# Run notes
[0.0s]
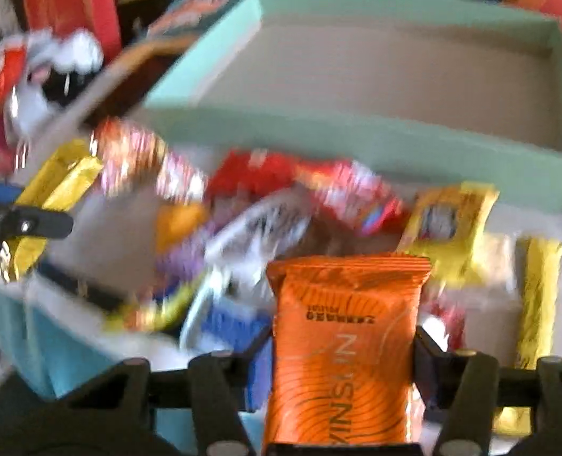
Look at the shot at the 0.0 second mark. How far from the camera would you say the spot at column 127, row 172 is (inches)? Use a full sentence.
The range from the camera to the spot at column 127, row 172 is 13.7 inches.
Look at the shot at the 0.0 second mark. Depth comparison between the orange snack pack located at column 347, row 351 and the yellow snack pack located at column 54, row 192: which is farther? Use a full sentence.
Out of the orange snack pack located at column 347, row 351 and the yellow snack pack located at column 54, row 192, the one further from the camera is the yellow snack pack.
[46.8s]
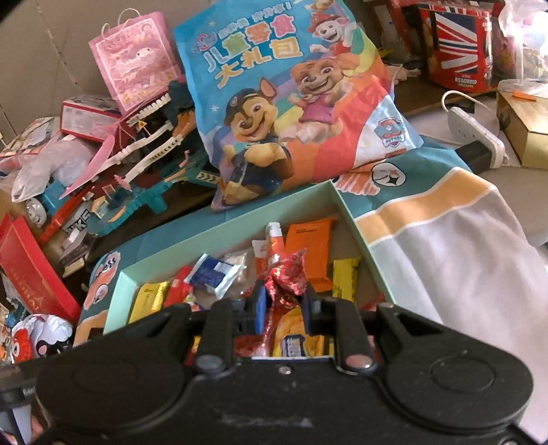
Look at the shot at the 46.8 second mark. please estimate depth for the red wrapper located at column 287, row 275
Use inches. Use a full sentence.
The estimated depth of the red wrapper located at column 287, row 275 from the camera is 5.8 inches.
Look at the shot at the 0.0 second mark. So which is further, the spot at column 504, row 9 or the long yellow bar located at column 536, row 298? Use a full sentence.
Seen from the camera, of the spot at column 504, row 9 and the long yellow bar located at column 536, row 298 the further one is the spot at column 504, row 9.
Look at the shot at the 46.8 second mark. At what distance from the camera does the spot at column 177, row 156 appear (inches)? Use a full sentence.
The spot at column 177, row 156 appears at a camera distance of 24.6 inches.
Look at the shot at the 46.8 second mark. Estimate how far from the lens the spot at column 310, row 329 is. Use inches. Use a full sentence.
Measured from the camera, the spot at column 310, row 329 is 3.8 inches away.
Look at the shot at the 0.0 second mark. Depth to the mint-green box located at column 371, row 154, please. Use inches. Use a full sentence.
In camera coordinates, the mint-green box located at column 371, row 154 has a depth of 11.4 inches.
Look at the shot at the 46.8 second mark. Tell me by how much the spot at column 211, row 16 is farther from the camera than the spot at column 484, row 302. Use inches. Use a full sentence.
Seen from the camera, the spot at column 211, row 16 lies further off than the spot at column 484, row 302 by about 9.2 inches.
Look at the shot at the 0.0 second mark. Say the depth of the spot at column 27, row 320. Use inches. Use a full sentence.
The camera sees the spot at column 27, row 320 at a depth of 11.8 inches.
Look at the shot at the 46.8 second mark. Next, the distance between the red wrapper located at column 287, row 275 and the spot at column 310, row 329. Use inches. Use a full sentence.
From the red wrapper located at column 287, row 275 to the spot at column 310, row 329 it is 2.1 inches.
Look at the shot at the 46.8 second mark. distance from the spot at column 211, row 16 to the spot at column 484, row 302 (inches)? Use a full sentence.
The spot at column 484, row 302 lies at a distance from the spot at column 211, row 16 of about 28.3 inches.
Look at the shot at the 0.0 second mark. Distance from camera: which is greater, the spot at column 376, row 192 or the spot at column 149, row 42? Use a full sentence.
Of the spot at column 376, row 192 and the spot at column 149, row 42, the more remote from the camera is the spot at column 149, row 42.
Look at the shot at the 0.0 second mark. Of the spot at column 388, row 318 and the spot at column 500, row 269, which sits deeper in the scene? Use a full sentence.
Between the spot at column 500, row 269 and the spot at column 388, row 318, the one that lies farther from the camera is the spot at column 500, row 269.
